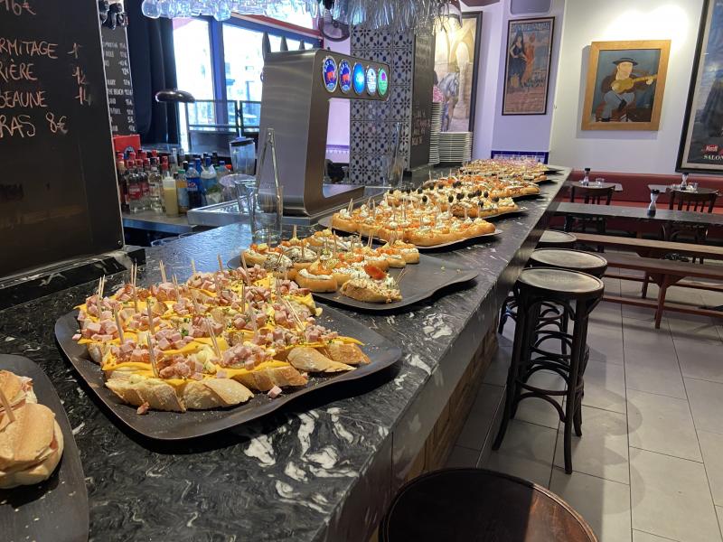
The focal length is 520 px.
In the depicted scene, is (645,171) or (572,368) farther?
(645,171)

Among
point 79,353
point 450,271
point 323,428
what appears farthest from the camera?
point 450,271

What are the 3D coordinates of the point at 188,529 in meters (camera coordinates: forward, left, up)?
(0.75, 0.25, -0.37)

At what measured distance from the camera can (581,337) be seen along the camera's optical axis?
2.76 m

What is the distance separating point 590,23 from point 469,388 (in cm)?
785

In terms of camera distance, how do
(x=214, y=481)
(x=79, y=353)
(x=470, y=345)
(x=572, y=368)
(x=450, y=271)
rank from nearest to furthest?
1. (x=214, y=481)
2. (x=79, y=353)
3. (x=470, y=345)
4. (x=450, y=271)
5. (x=572, y=368)

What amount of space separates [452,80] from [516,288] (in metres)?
7.66

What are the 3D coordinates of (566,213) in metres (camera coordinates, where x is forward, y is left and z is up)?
(6.35, -2.49, 0.70)

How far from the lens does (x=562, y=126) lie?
30.5ft

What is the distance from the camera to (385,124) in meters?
5.30

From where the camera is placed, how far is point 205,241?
2.48 meters

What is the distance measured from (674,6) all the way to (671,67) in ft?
2.92

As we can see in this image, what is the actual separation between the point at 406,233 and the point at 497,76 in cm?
786

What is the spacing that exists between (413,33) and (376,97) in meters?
1.53

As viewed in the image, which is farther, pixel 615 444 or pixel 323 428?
pixel 615 444

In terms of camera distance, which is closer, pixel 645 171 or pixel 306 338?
pixel 306 338

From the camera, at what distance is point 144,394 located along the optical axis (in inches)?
39.2

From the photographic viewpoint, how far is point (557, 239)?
4156mm

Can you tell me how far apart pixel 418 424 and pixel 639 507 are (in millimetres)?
2023

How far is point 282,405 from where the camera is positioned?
101cm

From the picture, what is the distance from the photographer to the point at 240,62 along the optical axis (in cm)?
999

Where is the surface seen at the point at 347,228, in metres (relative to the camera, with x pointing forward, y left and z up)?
(2.57, 0.07, 0.21)

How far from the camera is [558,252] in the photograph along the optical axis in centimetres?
361
